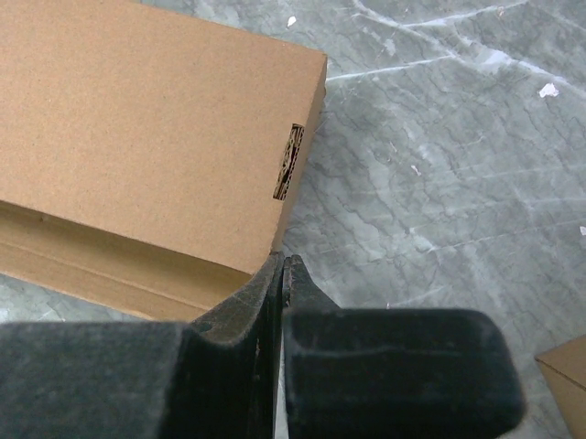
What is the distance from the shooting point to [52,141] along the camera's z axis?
13.8 centimetres

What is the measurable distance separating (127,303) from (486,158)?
0.188 meters

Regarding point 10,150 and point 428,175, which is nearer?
point 10,150

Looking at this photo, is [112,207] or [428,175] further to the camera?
[428,175]

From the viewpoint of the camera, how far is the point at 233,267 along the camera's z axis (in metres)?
0.135

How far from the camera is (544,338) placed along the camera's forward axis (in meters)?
0.189

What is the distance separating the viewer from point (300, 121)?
13.7 centimetres

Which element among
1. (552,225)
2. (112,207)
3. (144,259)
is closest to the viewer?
(112,207)

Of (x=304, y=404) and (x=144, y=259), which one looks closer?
(x=304, y=404)

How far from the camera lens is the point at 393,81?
0.624ft

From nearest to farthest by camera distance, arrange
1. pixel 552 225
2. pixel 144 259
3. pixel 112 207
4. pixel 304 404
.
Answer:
pixel 304 404
pixel 112 207
pixel 144 259
pixel 552 225

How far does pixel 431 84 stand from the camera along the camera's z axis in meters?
0.190

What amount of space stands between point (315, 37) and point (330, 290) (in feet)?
0.442

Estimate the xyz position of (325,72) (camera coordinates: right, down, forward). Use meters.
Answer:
(0.011, -0.059, 0.148)

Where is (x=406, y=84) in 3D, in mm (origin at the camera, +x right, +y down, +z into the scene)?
(57, -70, 190)

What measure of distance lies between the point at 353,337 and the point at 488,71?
0.662 feet

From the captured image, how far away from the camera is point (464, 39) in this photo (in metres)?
0.189

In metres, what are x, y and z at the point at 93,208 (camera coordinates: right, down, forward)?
(-0.078, -0.003, 0.136)

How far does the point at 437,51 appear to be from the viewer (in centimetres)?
18.9

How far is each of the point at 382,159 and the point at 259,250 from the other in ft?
0.298

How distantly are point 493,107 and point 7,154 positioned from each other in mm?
225

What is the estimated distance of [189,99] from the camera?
0.452ft
